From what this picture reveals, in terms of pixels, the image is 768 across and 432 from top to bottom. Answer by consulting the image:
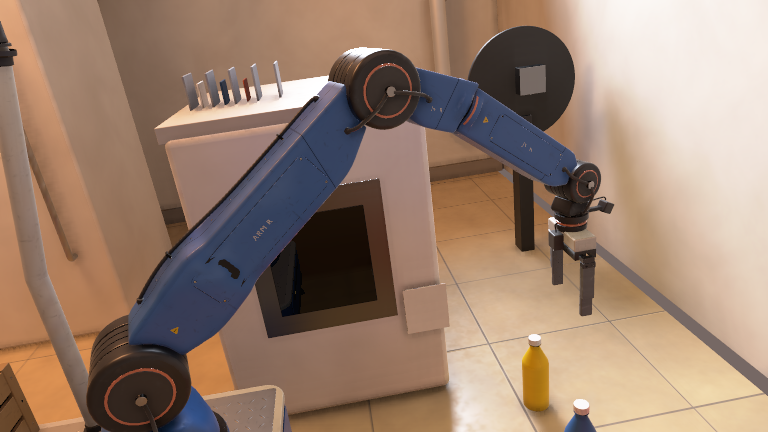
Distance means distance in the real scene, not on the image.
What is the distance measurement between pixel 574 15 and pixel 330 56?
4.592 feet

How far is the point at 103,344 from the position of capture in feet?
2.570

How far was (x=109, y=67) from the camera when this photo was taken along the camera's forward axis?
2292 millimetres

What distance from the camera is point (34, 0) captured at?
1.759 m

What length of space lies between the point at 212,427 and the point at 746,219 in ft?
4.671

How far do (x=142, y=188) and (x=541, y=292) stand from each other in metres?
1.833

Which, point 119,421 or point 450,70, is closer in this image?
point 119,421

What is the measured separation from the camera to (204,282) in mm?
763

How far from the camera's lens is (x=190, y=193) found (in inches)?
49.49

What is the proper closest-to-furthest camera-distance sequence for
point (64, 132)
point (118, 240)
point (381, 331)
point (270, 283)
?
1. point (270, 283)
2. point (381, 331)
3. point (64, 132)
4. point (118, 240)

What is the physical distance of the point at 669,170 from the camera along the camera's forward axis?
5.622ft

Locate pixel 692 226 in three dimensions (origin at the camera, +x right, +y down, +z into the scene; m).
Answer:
(0.970, 0.033, 1.645)

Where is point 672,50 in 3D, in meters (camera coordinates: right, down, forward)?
(0.884, -0.507, 1.603)

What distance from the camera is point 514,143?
3.102 ft

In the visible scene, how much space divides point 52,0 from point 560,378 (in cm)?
214.9

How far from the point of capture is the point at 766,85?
128.4cm

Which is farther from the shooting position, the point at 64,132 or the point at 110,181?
the point at 110,181

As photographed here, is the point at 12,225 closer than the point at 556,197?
No

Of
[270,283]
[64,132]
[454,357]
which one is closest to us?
[270,283]

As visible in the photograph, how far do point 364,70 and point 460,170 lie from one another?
2.638 meters

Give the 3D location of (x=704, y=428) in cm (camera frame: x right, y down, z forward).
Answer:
(80.2, 53.2, 130.9)

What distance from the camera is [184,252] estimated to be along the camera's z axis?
2.512 feet

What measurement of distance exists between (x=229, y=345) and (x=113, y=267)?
2.907 ft
